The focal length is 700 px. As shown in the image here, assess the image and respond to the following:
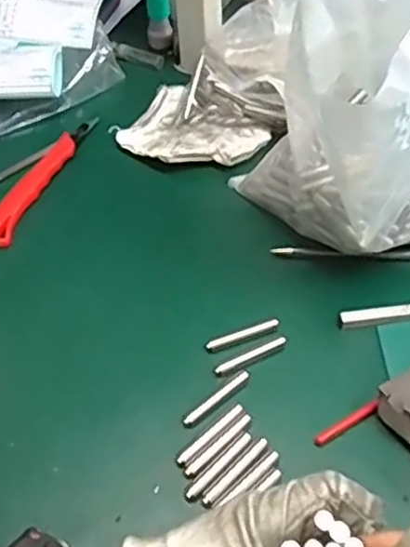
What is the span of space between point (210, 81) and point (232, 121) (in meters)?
0.04

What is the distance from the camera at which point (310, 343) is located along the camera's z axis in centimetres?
45.0

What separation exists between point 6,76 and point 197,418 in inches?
13.83

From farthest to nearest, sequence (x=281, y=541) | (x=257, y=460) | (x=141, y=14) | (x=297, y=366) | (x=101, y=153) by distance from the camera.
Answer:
(x=141, y=14) > (x=101, y=153) > (x=297, y=366) > (x=257, y=460) > (x=281, y=541)

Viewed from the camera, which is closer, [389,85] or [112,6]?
[389,85]

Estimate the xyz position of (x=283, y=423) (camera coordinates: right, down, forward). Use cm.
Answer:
(4.5, 8.6, 41.4)

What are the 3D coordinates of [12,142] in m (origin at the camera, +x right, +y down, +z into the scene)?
(-0.171, -0.116, 0.611)

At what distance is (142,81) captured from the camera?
2.170ft

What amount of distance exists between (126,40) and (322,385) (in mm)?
432

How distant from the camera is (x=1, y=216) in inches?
20.65

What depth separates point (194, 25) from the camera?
1.990 feet

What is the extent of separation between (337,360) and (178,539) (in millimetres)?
172

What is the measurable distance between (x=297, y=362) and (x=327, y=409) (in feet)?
0.11

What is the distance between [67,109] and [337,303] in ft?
1.03

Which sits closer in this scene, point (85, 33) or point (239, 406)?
point (239, 406)

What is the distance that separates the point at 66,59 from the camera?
0.63m

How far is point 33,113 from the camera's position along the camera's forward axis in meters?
0.62

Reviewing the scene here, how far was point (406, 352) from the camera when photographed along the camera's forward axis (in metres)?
0.45

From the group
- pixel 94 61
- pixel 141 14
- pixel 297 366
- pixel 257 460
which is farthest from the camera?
pixel 141 14

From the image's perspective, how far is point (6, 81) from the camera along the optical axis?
59.2 cm

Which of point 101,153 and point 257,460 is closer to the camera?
point 257,460

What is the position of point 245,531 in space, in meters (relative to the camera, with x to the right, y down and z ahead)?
(0.017, 0.108, 0.304)

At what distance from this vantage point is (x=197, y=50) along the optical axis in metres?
0.62
